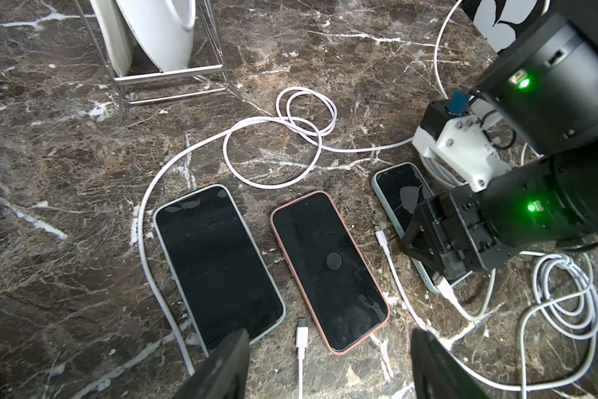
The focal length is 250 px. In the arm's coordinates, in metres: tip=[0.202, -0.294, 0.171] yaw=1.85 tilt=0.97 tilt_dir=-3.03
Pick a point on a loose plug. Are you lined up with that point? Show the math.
Loose plug: pixel (302, 331)
Going straight down, the gripper lands at: (288, 340)
Error right in the picture ≈ 0.012 m
Error up in the picture ≈ 0.006 m
Picture right, in the arm's axes = (cos(yaw), sin(yaw)) = (cos(1.85), sin(1.85)) = (-0.276, 0.961)
Picture up, in the arm's axes = (-sin(yaw), cos(yaw)) = (-0.961, -0.276)
Move = error right · picture right + error up · picture up = 0.012 · (-0.276, 0.961) + 0.006 · (-0.961, -0.276) = (-0.009, 0.010) m
Goal = tip + move = (0.202, -0.294) + (-0.009, 0.010) = (0.193, -0.284) m
Distance to move = √((-0.009)² + 0.010²) = 0.013 m
Lined up (within 0.02 m)? 0.013 < 0.02, so yes
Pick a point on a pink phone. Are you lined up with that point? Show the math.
Pink phone: pixel (327, 271)
Going straight down, the gripper lands at: (288, 340)
Error right in the picture ≈ 0.036 m
Error up in the picture ≈ 0.059 m
Picture right, in the arm's axes = (cos(yaw), sin(yaw)) = (cos(1.85), sin(1.85)) = (-0.276, 0.961)
Picture up, in the arm's axes = (-sin(yaw), cos(yaw)) = (-0.961, -0.276)
Move = error right · picture right + error up · picture up = 0.036 · (-0.276, 0.961) + 0.059 · (-0.961, -0.276) = (-0.067, 0.018) m
Goal = tip + move = (0.202, -0.294) + (-0.067, 0.018) = (0.135, -0.276) m
Distance to move = √((-0.067)² + 0.018²) = 0.069 m
Lined up (within 0.02 m)? 0.069 ≥ 0.02, so no
